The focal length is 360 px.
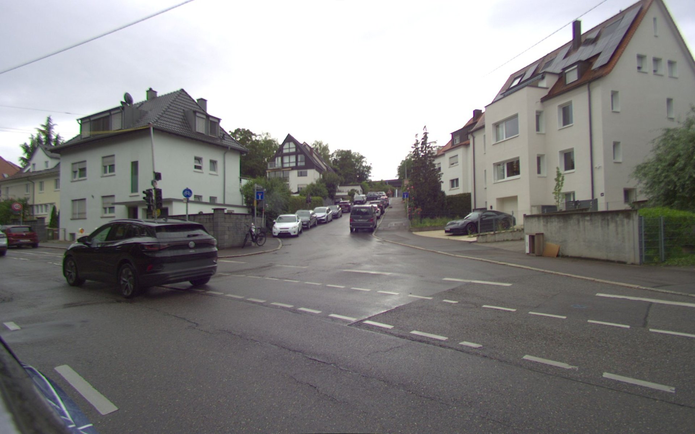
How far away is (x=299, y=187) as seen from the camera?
68.9m

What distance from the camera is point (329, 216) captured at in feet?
121

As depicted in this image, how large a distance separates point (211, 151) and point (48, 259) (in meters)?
14.8

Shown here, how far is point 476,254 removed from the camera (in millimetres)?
13922

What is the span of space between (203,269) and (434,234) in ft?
64.6

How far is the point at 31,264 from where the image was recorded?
13980 mm

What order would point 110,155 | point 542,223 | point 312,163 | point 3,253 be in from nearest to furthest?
point 542,223, point 3,253, point 110,155, point 312,163

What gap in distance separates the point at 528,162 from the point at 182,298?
1031 inches

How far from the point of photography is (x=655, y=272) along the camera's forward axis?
8746 mm

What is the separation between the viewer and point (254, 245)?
61.7 ft

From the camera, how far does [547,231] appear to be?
1314 cm

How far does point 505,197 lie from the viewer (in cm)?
2713

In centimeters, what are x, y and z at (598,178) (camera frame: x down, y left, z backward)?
(-214, -1532, -2158)

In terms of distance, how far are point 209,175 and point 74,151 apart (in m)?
11.4

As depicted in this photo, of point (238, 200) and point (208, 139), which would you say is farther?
point (238, 200)

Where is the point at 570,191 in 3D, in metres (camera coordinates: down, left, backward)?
(-1.55, -14.84, -23.48)

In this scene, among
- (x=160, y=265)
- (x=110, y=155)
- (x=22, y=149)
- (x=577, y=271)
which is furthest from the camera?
(x=22, y=149)

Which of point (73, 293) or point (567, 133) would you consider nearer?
point (73, 293)

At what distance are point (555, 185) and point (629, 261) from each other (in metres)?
15.9

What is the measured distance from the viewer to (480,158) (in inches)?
1265

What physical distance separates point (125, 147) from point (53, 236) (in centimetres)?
1321

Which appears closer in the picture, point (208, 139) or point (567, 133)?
point (567, 133)

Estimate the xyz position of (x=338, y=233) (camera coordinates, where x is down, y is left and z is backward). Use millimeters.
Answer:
(1346, 284, -27499)
